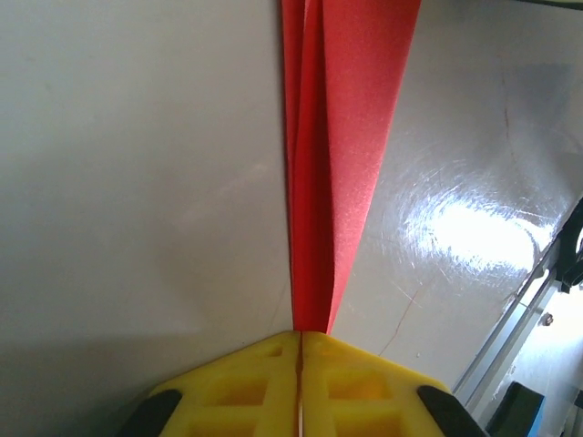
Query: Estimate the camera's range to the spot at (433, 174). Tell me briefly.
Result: Somewhere near 11.5 centimeters.
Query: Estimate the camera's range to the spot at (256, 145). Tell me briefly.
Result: Somewhere near 7.0 centimeters.
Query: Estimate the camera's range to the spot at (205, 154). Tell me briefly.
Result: Somewhere near 6.3 centimeters.
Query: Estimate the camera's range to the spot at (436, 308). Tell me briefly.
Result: Somewhere near 14.5 centimeters.
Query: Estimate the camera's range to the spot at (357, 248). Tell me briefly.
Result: Somewhere near 10.0 centimeters.
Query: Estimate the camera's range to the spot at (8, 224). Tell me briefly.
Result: Somewhere near 4.8 centimeters.
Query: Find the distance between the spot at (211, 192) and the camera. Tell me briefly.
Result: About 6.6 centimeters from the camera.
